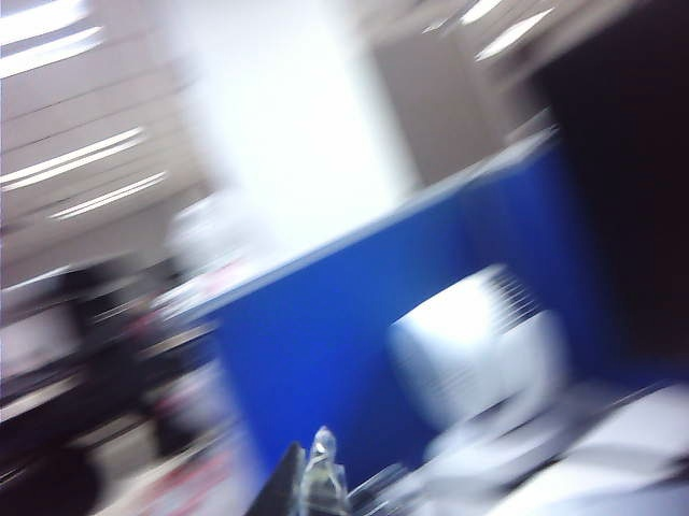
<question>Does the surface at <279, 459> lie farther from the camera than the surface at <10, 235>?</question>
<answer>Nope.</answer>
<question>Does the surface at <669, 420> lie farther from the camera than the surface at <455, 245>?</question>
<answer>Nope.</answer>
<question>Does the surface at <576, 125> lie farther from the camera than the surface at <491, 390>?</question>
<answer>Nope.</answer>
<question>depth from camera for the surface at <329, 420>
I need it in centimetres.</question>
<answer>81.1 cm.</answer>
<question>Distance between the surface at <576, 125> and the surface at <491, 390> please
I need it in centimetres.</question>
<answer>41.3 cm.</answer>
